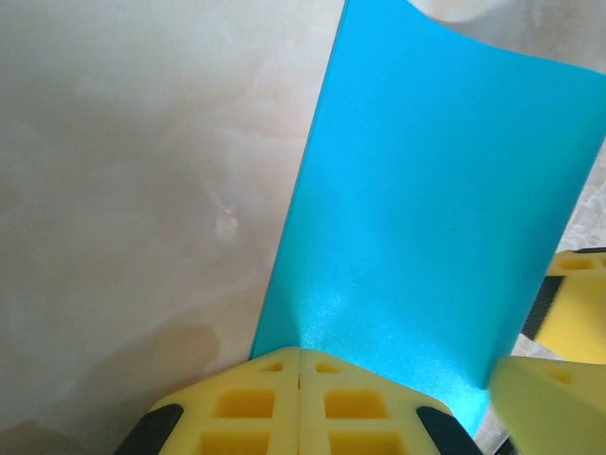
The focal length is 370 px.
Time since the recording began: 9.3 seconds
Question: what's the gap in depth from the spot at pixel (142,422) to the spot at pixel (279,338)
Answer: approx. 1 inch

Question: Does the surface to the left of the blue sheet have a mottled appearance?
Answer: Yes, it does.

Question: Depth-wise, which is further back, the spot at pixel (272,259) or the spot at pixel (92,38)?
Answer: the spot at pixel (272,259)

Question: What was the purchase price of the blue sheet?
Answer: The price of the blue sheet cannot be determined from the photo.

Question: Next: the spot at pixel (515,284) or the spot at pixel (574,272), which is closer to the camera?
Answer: the spot at pixel (515,284)

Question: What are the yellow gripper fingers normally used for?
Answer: They are normally used for grasping and holding objects.

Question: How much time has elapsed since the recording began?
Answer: 9.3 seconds

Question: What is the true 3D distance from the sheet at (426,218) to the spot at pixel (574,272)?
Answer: approx. 3 inches

